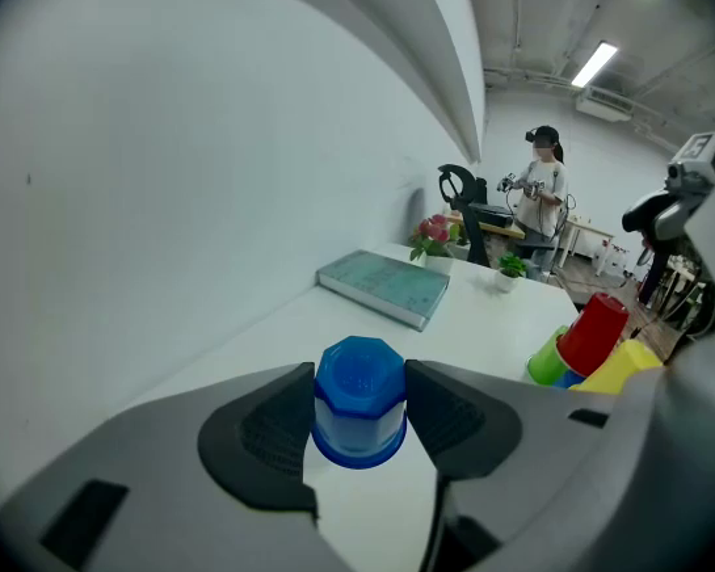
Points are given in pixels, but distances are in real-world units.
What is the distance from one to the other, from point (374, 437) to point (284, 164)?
1.162 feet

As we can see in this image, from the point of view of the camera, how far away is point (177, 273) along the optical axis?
202 mm

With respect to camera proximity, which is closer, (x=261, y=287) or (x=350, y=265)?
(x=261, y=287)

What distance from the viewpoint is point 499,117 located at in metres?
2.768

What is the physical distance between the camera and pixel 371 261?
1.562 ft

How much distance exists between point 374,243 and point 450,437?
23.39 inches

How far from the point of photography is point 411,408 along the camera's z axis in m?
0.090

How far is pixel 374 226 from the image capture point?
1.935 feet

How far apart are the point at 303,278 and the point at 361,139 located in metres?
0.358

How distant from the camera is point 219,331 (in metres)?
0.276

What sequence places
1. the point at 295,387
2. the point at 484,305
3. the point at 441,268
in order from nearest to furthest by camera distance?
1. the point at 295,387
2. the point at 484,305
3. the point at 441,268

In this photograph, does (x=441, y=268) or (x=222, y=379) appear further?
(x=441, y=268)

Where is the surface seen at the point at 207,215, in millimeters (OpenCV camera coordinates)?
(-195, -88, 211)

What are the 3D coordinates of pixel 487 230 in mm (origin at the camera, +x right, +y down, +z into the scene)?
(950, -395, 1253)

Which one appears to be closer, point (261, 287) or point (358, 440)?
point (358, 440)

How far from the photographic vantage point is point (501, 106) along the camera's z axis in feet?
8.598

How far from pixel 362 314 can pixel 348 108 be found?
0.433 metres

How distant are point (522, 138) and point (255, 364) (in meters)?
5.334

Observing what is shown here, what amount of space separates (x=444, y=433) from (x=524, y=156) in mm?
5191

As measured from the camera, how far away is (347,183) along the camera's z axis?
1.367 feet

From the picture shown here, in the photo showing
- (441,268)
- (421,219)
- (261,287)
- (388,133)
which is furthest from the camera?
(421,219)

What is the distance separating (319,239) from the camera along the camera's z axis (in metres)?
0.408

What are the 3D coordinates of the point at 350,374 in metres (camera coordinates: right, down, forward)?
(-0.003, 0.044, 0.095)
